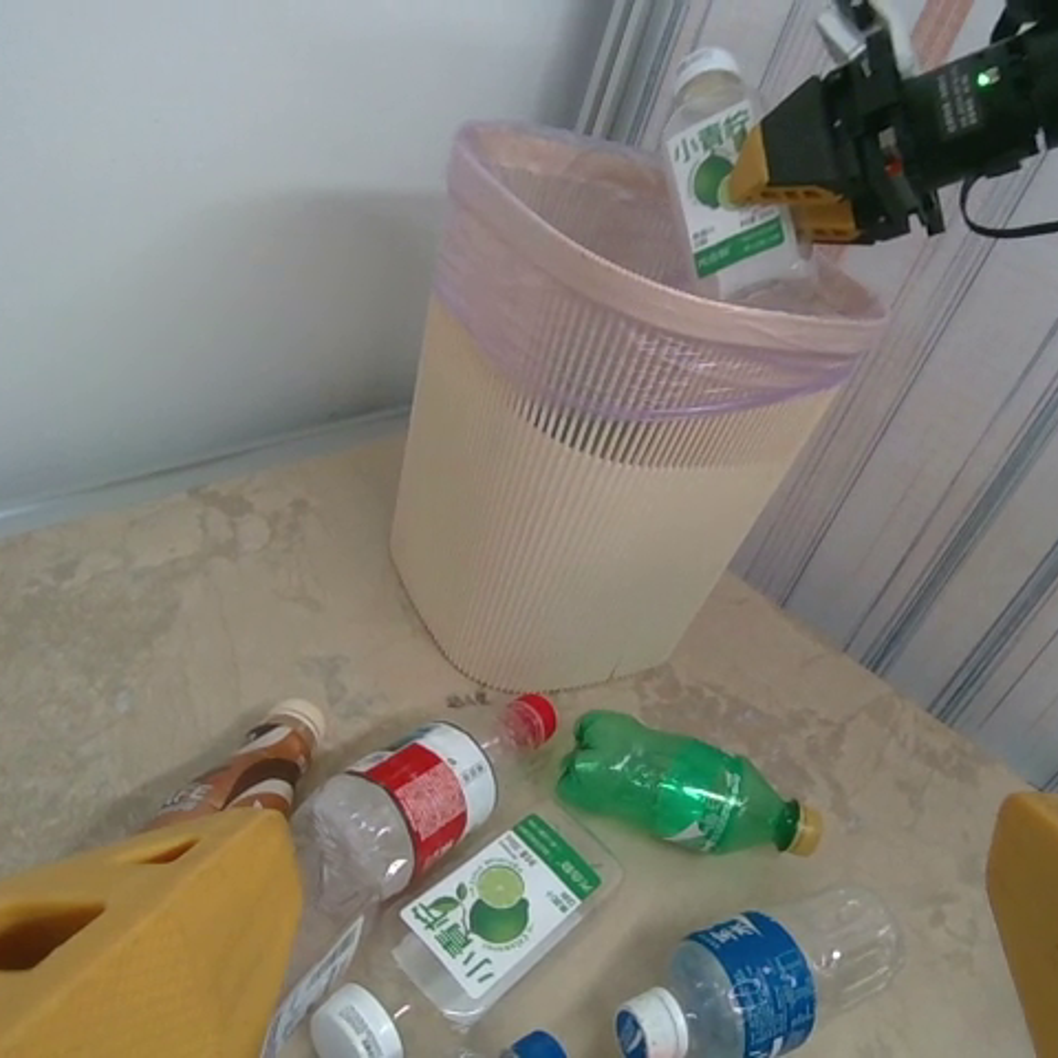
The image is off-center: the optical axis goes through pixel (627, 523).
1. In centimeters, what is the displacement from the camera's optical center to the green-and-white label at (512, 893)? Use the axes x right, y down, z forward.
[-5.6, 17.9, 41.3]
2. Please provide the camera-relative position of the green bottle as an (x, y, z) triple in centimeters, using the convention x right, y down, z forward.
[2.4, 15.0, 49.7]
